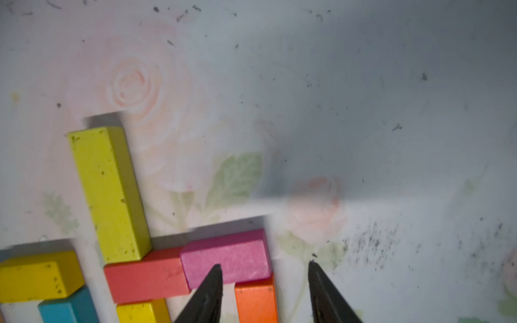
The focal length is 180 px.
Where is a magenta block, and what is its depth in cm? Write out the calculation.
Pixel: (241, 252)
Edges: (183, 268), (268, 252)
Span in the image = sqrt((268 - 183)**2 + (268 - 252)**2) = 86 px
Real span ~ 6.2 cm
Distance = focal length * real span / span in the image = 180 * 6.2 / 86 = 13.0 cm
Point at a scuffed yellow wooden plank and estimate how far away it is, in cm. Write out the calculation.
Pixel: (99, 145)
Edges: (94, 128), (130, 260)
Span in the image = sqrt((130 - 94)**2 + (260 - 128)**2) = 137 px
Real span ~ 8.9 cm
Distance = focal length * real span / span in the image = 180 * 8.9 / 137 = 11.7 cm
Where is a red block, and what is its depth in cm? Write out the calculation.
Pixel: (151, 278)
Edges: (143, 258), (150, 299)
Span in the image = sqrt((150 - 143)**2 + (299 - 258)**2) = 42 px
Real span ~ 3.1 cm
Distance = focal length * real span / span in the image = 180 * 3.1 / 42 = 13.3 cm
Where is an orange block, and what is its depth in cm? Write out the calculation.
Pixel: (255, 296)
Edges: (236, 301), (275, 297)
Span in the image = sqrt((275 - 236)**2 + (301 - 297)**2) = 39 px
Real span ~ 2.8 cm
Distance = focal length * real span / span in the image = 180 * 2.8 / 39 = 12.9 cm
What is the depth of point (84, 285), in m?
0.15
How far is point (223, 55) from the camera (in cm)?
11.9
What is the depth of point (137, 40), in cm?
12.1
